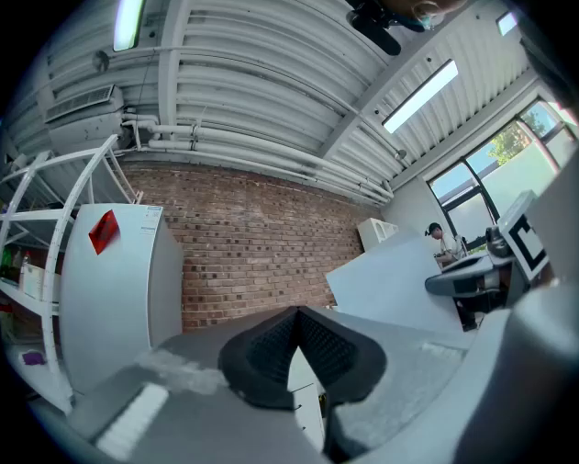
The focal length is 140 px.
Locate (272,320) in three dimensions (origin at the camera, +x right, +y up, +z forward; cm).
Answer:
(-1.2, -5.7, 8.0)

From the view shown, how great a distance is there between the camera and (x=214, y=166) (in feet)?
4.632

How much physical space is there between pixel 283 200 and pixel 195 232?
0.986 metres

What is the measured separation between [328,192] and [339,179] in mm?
290

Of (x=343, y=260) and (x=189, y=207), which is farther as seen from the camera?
(x=343, y=260)

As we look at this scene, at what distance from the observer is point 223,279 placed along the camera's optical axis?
995 mm

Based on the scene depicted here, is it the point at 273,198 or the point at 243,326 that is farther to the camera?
the point at 273,198

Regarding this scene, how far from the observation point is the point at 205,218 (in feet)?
3.723

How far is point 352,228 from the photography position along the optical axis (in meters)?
1.946

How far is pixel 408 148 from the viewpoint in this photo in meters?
1.706

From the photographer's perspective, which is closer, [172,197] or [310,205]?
[172,197]

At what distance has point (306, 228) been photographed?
1561 mm

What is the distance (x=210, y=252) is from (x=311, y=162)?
1418mm

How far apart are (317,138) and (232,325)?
2.060 meters

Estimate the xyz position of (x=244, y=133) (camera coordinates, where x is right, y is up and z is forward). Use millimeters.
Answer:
(-539, 1170, 1414)

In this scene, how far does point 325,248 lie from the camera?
155.5cm

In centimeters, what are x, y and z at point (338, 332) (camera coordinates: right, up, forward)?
(2.6, -5.5, 6.3)

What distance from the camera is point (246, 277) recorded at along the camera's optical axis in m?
1.081

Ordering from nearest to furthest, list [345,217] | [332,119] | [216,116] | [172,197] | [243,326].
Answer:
[243,326] → [172,197] → [216,116] → [332,119] → [345,217]

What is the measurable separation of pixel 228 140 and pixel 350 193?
1.971m

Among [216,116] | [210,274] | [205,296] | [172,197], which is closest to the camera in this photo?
[205,296]

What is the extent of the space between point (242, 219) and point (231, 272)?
51.0 centimetres

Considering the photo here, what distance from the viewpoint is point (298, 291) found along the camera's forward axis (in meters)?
1.207
